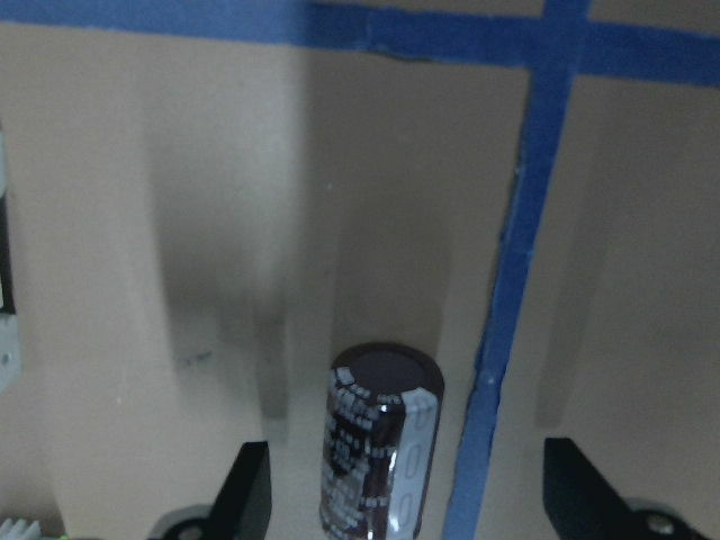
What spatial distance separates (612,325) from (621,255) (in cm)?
2.1

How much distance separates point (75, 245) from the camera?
0.141m

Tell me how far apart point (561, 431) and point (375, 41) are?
4.89 inches

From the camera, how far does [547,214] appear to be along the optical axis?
13.3cm

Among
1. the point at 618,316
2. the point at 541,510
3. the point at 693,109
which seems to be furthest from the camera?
the point at 541,510

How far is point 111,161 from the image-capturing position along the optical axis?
0.131 meters

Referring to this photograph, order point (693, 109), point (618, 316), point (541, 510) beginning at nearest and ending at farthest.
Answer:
point (693, 109) < point (618, 316) < point (541, 510)

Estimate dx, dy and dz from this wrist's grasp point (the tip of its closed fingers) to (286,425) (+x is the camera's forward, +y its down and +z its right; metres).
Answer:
(0.002, -0.010, -0.036)

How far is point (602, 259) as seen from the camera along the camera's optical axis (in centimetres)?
13.7

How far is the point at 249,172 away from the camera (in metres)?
0.131

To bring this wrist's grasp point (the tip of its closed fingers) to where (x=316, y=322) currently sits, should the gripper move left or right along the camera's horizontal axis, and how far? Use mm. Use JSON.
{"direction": "left", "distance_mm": 25}

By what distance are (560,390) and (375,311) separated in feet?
0.199

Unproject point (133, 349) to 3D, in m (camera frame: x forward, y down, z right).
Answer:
(0.153, 0.024, -0.068)

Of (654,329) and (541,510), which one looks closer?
(654,329)

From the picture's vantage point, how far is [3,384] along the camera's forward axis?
150 millimetres

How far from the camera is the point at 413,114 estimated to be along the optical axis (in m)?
0.124

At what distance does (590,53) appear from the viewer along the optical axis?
0.117 m

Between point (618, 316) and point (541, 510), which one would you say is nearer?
point (618, 316)

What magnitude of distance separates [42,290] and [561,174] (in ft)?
0.472

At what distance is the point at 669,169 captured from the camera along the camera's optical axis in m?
0.127

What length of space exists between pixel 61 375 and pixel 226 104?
9.9cm

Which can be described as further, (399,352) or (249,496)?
(399,352)

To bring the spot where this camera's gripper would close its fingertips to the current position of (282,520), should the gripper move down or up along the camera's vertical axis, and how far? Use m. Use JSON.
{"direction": "down", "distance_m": 0.028}

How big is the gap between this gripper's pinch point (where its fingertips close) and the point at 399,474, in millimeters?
30

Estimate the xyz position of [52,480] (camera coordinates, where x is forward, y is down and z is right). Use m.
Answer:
(0.176, 0.072, -0.106)

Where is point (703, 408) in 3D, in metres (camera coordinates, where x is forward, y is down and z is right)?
(0.155, 0.042, 0.101)

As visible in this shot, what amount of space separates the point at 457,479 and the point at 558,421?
1.49 inches
